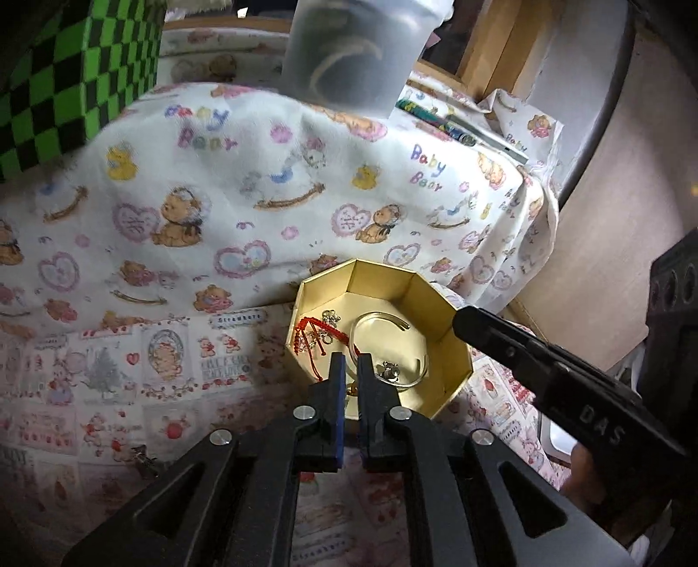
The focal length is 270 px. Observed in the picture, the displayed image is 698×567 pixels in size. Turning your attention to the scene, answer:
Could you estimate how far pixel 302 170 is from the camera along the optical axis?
128mm

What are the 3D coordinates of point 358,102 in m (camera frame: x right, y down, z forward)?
(0.006, -0.105, 0.122)

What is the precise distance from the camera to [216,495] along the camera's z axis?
43 mm

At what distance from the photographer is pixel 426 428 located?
0.07 m

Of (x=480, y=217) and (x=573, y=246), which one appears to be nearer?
(x=480, y=217)

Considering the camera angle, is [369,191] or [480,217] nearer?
[369,191]

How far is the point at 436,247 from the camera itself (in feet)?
0.76

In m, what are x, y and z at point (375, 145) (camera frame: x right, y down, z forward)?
(0.015, -0.077, 0.126)

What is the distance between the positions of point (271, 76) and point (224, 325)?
0.626 ft

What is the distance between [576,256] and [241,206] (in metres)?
0.36

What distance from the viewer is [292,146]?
11.4 cm

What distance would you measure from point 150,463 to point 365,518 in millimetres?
129

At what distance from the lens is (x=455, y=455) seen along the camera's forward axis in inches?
2.47

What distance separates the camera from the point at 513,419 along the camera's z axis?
0.19 metres

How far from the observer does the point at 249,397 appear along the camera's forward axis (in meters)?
0.15

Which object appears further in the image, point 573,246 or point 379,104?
point 573,246

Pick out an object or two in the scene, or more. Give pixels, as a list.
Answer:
- red cord bracelet [331, 331]
- silver bangle [387, 349]

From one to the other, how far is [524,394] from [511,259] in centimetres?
18.9
